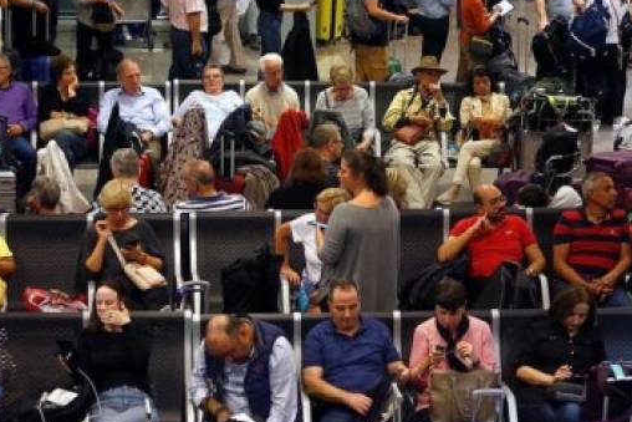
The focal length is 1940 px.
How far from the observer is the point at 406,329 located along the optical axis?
9323 millimetres

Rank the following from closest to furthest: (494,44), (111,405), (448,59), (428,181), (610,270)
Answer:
(111,405), (610,270), (428,181), (494,44), (448,59)

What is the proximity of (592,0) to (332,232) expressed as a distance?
742cm

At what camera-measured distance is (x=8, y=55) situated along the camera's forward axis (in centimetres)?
1464

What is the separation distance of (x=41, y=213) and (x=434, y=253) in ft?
7.46

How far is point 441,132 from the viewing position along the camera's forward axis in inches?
538

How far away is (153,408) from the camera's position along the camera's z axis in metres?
8.76

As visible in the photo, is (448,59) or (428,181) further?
(448,59)

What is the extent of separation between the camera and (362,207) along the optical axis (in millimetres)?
9688

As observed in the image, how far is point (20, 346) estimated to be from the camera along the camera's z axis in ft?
30.3

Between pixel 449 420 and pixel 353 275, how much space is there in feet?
4.11

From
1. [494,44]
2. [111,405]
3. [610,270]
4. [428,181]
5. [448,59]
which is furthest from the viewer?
[448,59]

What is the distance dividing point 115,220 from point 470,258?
190cm

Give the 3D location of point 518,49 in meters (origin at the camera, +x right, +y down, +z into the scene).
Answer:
(2.10, -1.68, 20.30)

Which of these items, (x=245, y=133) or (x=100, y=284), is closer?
(x=100, y=284)

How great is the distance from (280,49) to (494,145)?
15.4ft

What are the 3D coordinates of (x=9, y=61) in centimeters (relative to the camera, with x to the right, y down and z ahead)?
(-214, -104, 1351)

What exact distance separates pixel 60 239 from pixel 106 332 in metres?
1.84

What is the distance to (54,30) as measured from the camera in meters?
17.4

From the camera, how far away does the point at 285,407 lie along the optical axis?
8.73m

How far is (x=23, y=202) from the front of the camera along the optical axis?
41.2 feet

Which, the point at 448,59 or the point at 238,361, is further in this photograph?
the point at 448,59

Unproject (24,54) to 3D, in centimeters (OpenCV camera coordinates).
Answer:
(-248, -133, 1644)
